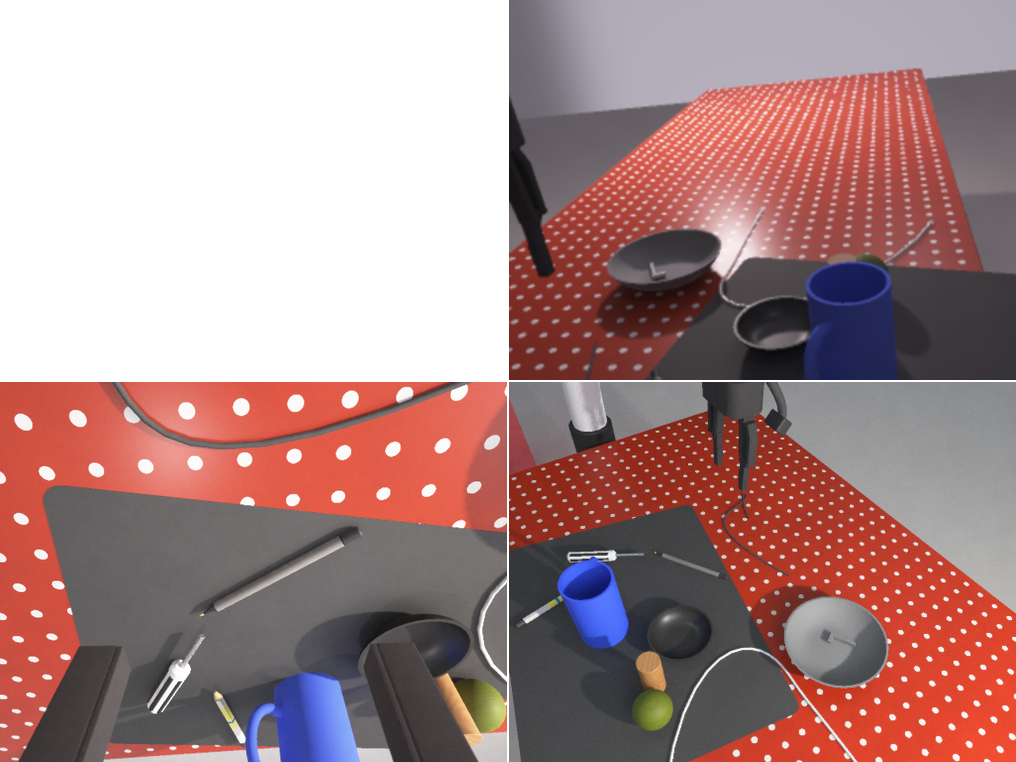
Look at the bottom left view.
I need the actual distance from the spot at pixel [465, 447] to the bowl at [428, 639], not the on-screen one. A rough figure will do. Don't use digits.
one hundred seventy-five millimetres
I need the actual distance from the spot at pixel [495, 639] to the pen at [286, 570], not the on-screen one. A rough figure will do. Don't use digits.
two hundred twenty-one millimetres
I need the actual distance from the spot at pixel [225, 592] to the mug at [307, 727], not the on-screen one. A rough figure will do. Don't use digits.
one hundred forty-two millimetres
